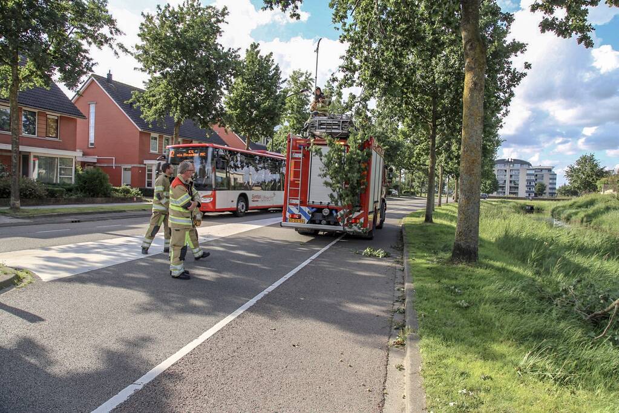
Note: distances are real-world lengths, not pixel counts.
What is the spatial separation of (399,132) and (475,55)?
13.9 m

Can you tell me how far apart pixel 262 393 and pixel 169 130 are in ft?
120

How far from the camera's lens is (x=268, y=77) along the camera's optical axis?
2980 cm

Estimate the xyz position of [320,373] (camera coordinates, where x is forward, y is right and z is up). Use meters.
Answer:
(3.71, 0.10, -1.50)

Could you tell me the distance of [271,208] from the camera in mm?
22969

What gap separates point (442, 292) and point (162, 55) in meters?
18.9

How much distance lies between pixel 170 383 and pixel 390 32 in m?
11.0

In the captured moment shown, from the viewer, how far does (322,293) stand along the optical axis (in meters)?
6.36

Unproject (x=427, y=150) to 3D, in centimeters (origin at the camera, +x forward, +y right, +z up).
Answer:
(2397, 683, 322)

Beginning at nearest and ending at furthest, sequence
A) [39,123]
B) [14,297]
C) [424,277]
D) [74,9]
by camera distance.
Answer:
[14,297]
[424,277]
[74,9]
[39,123]

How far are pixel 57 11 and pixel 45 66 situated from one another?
205cm

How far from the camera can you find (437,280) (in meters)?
6.98

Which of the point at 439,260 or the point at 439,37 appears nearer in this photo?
the point at 439,260

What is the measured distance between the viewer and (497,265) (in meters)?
8.27

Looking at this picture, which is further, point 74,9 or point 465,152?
point 74,9

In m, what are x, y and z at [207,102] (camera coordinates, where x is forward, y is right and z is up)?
(21.41, -5.26, 5.38)

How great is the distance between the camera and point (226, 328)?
15.3ft

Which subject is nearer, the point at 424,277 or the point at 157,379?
the point at 157,379

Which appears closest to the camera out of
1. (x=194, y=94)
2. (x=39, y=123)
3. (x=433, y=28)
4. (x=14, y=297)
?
(x=14, y=297)

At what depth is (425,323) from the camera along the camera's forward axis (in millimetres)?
4828

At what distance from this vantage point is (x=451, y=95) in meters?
15.3

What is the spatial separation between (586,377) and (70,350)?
473 cm

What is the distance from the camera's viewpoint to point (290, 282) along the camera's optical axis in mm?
6945
